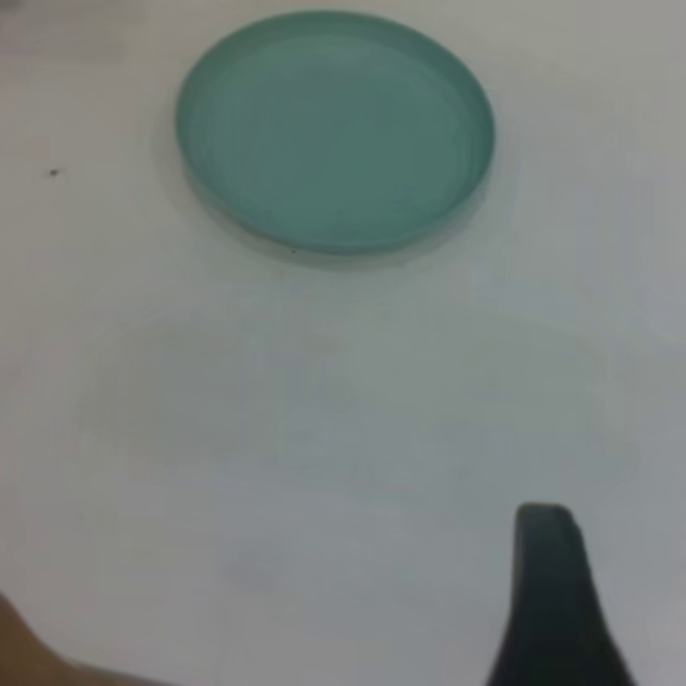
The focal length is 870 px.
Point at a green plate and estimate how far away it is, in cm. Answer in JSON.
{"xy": [336, 130], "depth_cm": 57.5}
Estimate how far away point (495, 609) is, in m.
0.426
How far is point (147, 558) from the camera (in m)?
0.425
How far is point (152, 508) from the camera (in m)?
0.438
